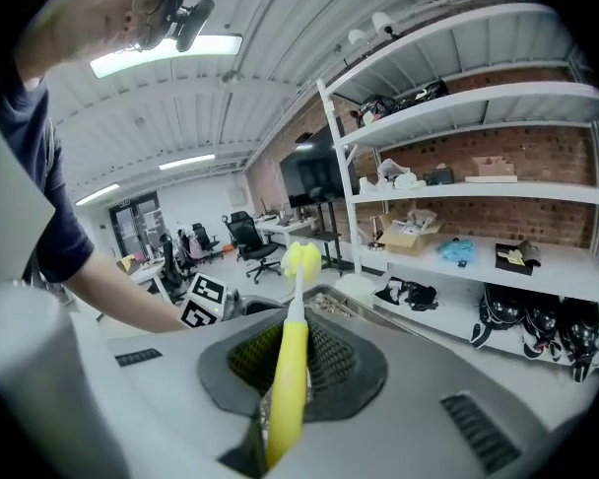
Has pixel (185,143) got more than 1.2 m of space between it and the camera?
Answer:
Yes
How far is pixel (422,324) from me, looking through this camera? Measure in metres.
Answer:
Approx. 0.809 m
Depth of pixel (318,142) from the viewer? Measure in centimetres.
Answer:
Approx. 125.2 cm
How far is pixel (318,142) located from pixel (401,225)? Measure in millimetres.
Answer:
Approx. 1031 mm
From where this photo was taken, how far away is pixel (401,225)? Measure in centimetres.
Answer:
Approx. 90.7 cm
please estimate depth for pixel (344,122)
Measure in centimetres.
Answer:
Approx. 139.1 cm
